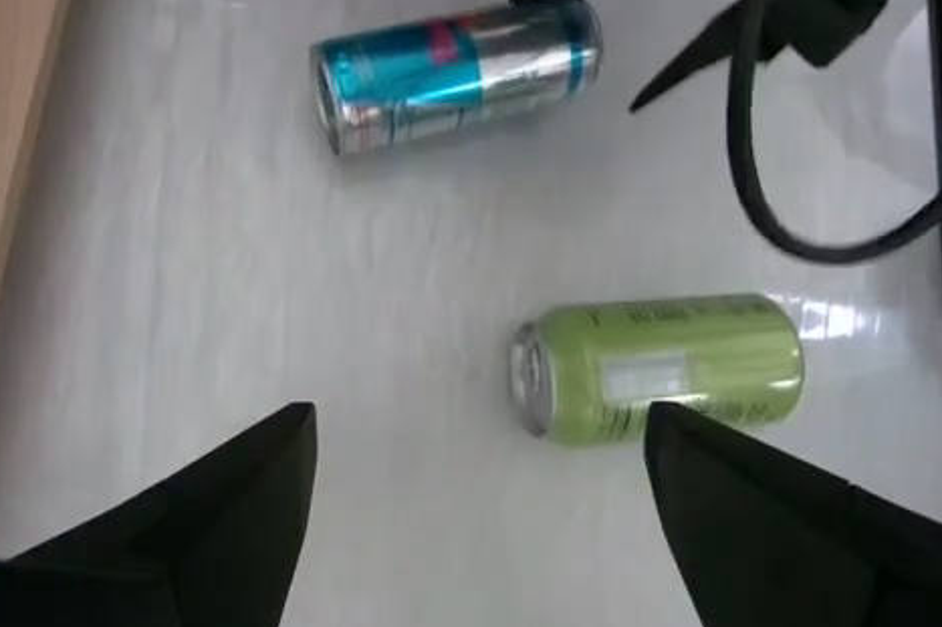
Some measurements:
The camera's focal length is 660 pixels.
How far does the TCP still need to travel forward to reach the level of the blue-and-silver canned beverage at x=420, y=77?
203 mm

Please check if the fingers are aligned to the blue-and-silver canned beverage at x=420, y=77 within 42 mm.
no

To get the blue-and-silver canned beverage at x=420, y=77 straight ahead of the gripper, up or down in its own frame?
up

